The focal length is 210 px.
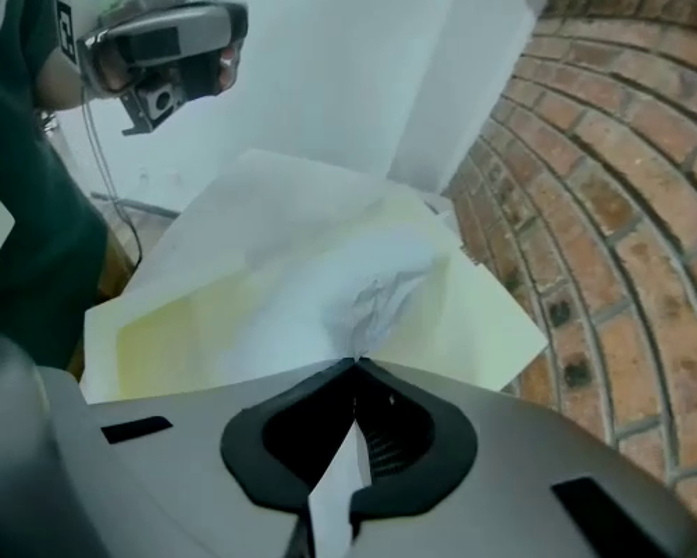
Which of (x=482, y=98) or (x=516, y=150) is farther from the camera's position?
(x=482, y=98)

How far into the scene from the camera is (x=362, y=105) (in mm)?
463

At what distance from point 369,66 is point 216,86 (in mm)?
479

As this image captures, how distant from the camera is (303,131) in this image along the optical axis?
554 mm

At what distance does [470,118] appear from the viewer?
1.348ft

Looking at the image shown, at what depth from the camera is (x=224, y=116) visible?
1.710 ft

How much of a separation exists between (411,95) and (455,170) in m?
0.254

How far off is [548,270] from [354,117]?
1.927ft

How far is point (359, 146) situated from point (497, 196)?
16.41 inches

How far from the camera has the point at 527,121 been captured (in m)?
0.258

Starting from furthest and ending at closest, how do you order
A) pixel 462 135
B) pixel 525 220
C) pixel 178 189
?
pixel 178 189 > pixel 462 135 > pixel 525 220

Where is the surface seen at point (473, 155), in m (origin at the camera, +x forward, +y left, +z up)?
(0.450, -0.334, 0.323)

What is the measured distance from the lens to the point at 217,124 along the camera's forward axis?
546mm

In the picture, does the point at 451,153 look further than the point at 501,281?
Yes

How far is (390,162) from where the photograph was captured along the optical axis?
58.0cm

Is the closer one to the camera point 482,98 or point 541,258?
point 541,258

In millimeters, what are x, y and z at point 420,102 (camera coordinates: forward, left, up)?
(420, -188, 455)

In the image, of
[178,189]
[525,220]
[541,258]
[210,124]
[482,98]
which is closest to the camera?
[541,258]

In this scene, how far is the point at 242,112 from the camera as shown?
509mm

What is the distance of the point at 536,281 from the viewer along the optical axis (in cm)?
24.1

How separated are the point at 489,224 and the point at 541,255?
152 millimetres

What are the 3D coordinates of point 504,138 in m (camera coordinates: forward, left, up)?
(0.330, -0.337, 0.296)

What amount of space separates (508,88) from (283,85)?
0.599 metres
